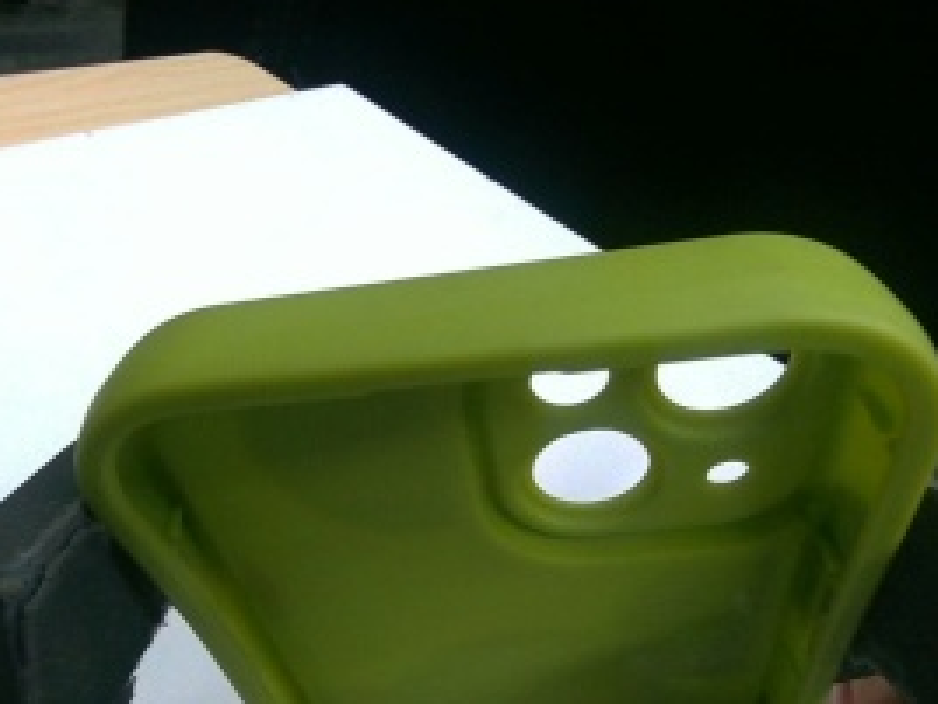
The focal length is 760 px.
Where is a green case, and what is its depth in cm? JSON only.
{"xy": [516, 656], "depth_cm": 9.8}
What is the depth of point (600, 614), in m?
0.093
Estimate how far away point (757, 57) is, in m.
0.787
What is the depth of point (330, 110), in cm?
46.3
